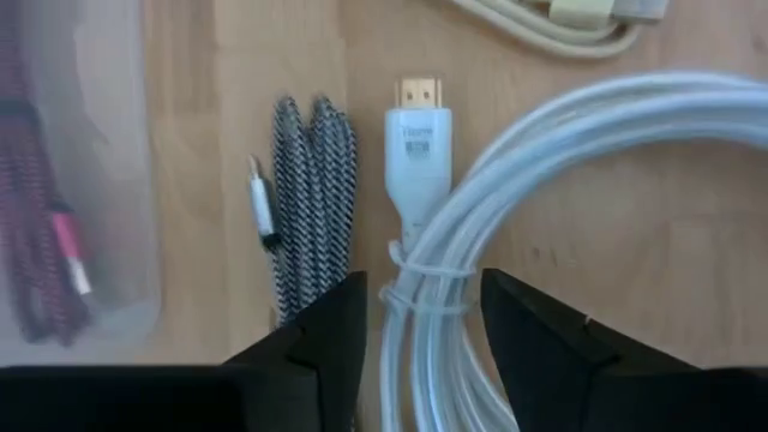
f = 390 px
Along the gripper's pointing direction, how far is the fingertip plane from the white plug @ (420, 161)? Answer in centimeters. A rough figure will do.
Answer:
2 centimeters from the fingertips.
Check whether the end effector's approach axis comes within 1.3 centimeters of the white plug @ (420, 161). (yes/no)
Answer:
no
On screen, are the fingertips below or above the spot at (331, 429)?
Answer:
The fingertips appear above the spot at (331, 429) in the photo.
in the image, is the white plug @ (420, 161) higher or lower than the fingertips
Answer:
The white plug @ (420, 161) is higher in the image.
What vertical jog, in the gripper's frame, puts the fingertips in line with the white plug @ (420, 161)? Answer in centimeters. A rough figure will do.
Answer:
You'd move 3 centimeters up.
